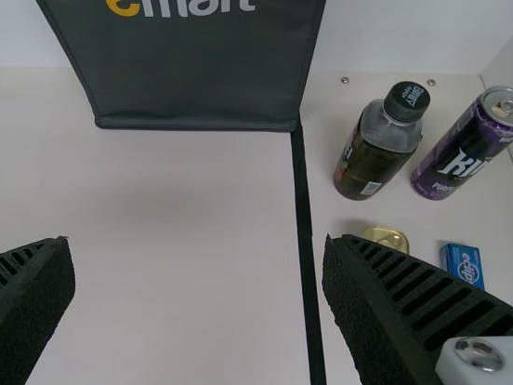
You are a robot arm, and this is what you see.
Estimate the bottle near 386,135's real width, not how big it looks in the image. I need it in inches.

About 2.6 inches across.

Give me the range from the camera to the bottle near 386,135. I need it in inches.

15.1 inches, roughly.

